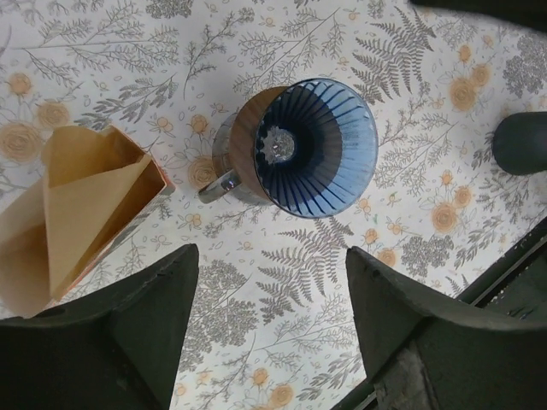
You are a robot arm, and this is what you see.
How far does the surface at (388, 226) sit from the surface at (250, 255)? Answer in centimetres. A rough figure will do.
19 cm.

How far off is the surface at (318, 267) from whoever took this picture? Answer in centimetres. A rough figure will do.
41 cm.

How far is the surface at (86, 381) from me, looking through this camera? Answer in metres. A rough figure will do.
0.06 m.

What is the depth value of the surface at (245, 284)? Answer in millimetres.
389 mm.

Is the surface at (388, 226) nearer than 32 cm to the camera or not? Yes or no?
No.

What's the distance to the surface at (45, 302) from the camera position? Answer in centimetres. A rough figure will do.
23 cm.

